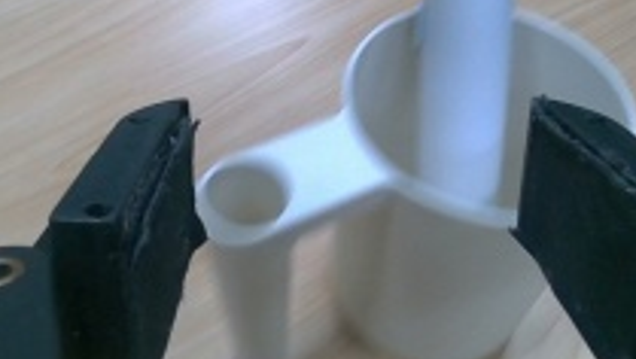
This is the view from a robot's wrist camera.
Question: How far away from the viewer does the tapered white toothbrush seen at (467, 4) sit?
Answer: 0.166 m

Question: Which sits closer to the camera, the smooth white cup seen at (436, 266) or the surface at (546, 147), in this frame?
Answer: the surface at (546, 147)

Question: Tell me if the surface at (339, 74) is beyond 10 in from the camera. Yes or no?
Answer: yes

